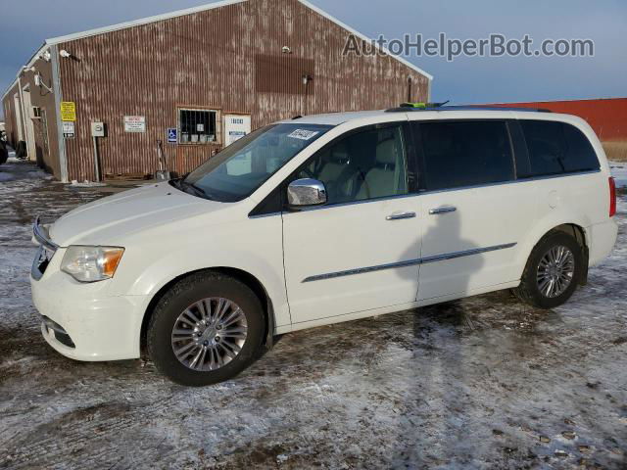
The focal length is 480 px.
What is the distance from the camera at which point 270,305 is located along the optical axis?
11.3 feet

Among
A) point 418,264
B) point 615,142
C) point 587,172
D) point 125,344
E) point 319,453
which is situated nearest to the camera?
point 319,453

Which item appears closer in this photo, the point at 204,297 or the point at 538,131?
the point at 204,297

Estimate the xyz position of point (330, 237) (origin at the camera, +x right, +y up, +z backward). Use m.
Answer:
(0.12, -0.02, -3.47)

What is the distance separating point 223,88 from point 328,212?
14884mm

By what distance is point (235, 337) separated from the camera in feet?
11.0

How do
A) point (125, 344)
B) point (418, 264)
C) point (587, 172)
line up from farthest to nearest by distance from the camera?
point (587, 172) → point (418, 264) → point (125, 344)

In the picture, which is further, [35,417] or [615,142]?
[615,142]

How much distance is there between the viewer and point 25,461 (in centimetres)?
253

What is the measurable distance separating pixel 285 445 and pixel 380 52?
1944 centimetres

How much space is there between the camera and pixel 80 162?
598 inches

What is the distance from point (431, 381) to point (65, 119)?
48.2ft

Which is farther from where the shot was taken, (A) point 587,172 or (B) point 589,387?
(A) point 587,172

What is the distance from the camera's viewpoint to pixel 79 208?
3.92m

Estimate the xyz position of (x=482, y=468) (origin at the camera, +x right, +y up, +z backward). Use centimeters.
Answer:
(87, -121, -250)

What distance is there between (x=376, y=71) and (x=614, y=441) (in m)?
19.0

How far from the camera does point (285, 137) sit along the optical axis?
13.1 feet

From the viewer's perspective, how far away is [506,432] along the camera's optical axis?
2.79 meters

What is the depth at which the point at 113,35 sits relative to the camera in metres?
14.9

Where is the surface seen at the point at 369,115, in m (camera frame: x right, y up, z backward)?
(0.45, 0.96, -3.89)

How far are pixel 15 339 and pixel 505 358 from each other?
3.94m

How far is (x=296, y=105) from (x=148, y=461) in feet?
56.8

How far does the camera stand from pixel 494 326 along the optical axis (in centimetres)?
435
